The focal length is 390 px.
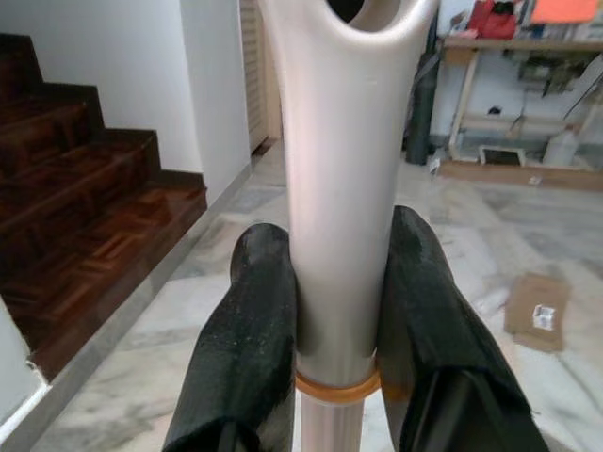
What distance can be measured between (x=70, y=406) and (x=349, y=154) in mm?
1065

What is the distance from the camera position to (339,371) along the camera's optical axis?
0.087m

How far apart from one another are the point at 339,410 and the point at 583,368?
1164 millimetres

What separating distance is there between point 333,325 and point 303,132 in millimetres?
40

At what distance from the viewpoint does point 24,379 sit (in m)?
0.803

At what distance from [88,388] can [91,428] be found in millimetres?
111

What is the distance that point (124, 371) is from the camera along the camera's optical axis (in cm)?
94.7

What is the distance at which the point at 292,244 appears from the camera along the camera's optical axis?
0.078 meters

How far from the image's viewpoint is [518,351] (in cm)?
102.0

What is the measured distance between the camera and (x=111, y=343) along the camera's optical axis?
100.6 cm

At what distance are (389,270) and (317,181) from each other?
0.094 ft

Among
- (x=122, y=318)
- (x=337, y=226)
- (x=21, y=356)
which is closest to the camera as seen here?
(x=337, y=226)

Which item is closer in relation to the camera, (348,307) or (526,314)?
(348,307)

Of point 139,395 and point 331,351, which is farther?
point 139,395

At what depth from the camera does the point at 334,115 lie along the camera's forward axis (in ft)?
0.200

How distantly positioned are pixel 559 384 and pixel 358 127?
1138mm

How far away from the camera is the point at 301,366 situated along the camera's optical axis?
3.45 inches

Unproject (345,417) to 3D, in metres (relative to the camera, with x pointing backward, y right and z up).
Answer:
(-0.105, 0.011, -0.052)

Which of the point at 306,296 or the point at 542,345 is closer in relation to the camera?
the point at 306,296

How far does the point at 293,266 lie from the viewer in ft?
0.263

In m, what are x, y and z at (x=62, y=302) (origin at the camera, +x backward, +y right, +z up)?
(-0.931, -0.590, -0.188)

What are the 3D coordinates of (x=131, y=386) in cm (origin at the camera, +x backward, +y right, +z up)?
(-91.0, -41.3, -38.3)

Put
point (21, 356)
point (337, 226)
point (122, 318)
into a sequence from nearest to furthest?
1. point (337, 226)
2. point (21, 356)
3. point (122, 318)
